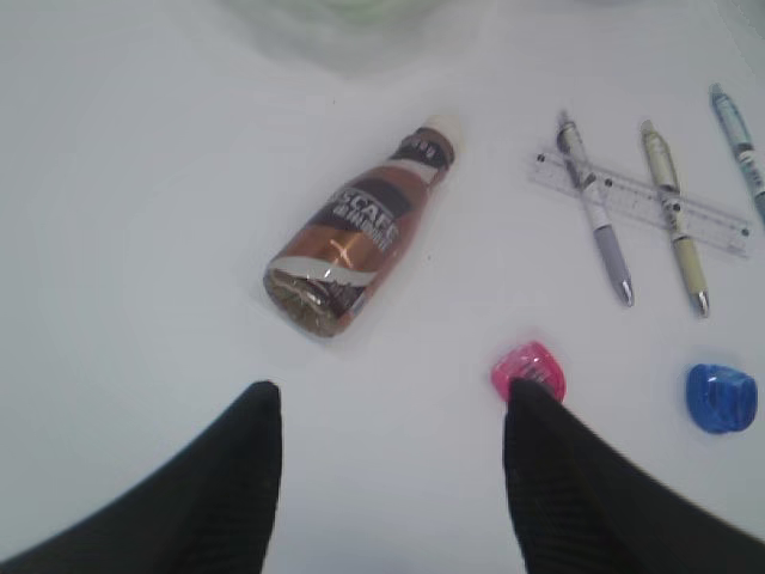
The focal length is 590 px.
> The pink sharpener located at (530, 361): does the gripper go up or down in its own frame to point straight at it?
Down.
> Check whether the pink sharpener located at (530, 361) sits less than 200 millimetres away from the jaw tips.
Nope.
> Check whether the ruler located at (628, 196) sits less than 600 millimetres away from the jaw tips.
Yep.
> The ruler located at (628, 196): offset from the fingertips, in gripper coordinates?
Right by 166 millimetres / down by 29 millimetres / forward by 302 millimetres.
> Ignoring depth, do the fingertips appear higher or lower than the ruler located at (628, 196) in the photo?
Lower.
